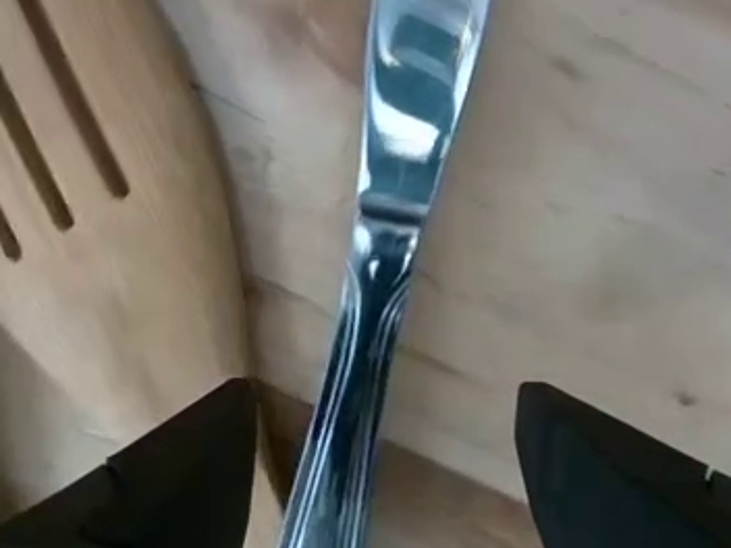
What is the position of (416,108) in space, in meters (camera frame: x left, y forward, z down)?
(-0.008, 0.112, -0.027)

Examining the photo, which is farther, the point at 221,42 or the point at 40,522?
the point at 221,42

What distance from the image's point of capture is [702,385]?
11.9 centimetres

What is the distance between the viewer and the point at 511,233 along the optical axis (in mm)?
120

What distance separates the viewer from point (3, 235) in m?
0.122

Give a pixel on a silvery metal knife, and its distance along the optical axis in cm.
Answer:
(376, 279), 11.7 cm

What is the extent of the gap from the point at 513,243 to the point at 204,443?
66 mm

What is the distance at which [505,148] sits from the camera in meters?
0.118

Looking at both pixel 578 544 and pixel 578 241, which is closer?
pixel 578 544

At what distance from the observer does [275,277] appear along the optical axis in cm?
12.4

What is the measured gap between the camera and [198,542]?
0.069 m

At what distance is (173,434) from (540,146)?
7.7cm

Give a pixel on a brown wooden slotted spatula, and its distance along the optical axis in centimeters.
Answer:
(55, 194), 12.1 centimeters

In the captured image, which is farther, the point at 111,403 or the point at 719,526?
the point at 111,403

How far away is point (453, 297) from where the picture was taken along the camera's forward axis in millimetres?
122

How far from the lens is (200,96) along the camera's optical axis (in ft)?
0.401

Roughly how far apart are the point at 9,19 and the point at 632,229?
0.113m

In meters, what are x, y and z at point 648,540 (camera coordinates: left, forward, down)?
(-0.029, 0.069, 0.028)
